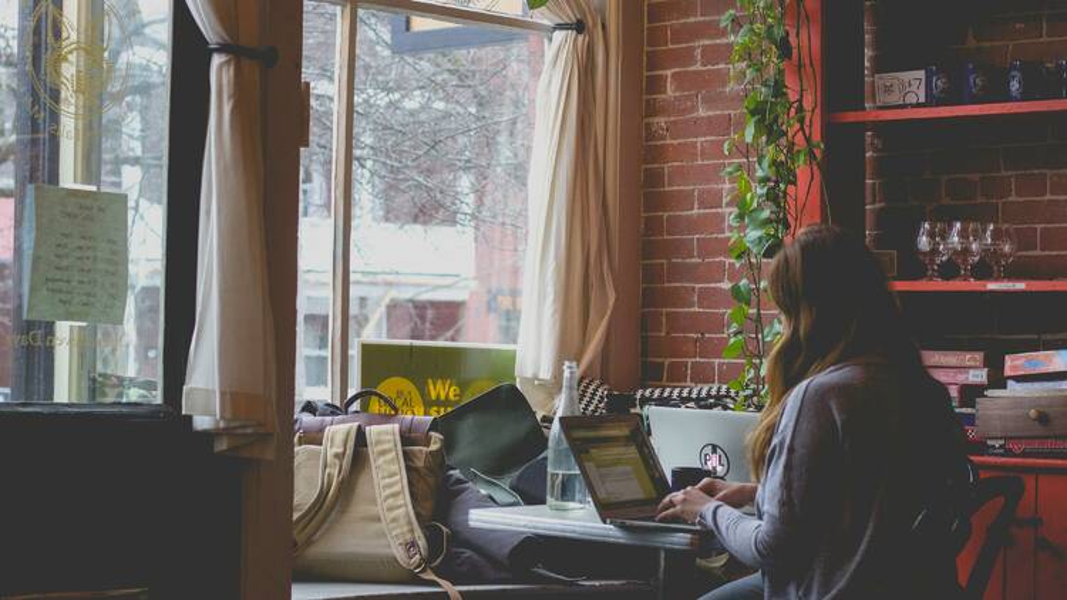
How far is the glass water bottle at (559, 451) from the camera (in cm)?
295.5
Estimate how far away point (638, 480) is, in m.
2.736
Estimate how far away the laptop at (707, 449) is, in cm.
303.9
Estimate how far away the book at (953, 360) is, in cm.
405.1
